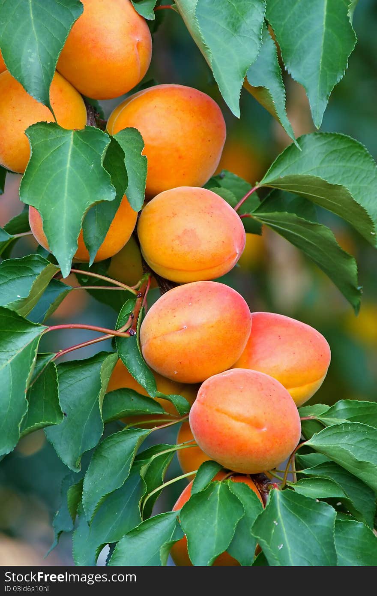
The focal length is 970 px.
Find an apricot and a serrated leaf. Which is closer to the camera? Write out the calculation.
Apricot: pixel (174, 134), depth: about 43.4 cm
Serrated leaf: pixel (65, 183), depth: about 39.0 cm
Depths: 39.0 < 43.4
Answer: serrated leaf
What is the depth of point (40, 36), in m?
0.39
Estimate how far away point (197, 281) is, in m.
0.43
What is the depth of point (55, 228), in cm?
38.2
